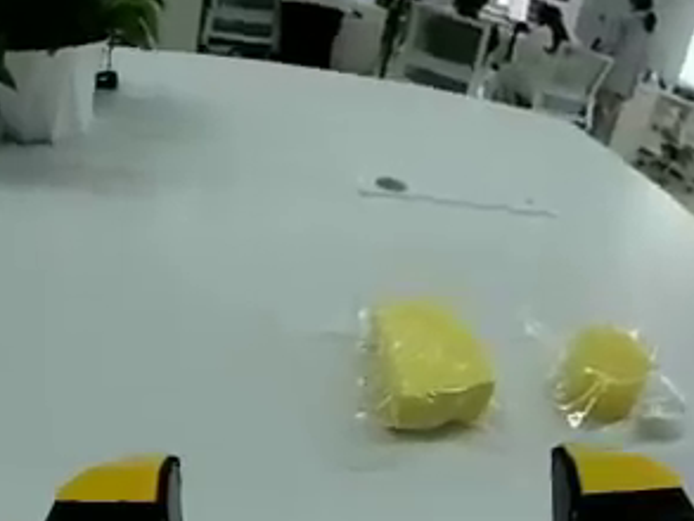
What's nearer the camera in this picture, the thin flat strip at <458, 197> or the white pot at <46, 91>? I'd say the white pot.
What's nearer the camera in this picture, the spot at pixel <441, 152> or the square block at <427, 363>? I'd say the square block at <427, 363>.
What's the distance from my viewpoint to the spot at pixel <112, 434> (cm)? Approximately 27.1 cm.
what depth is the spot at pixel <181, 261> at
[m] That's 0.428 m.
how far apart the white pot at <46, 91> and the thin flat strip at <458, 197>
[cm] Somewhere around 55.3 cm.
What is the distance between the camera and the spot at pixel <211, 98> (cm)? About 80.2 cm from the camera.
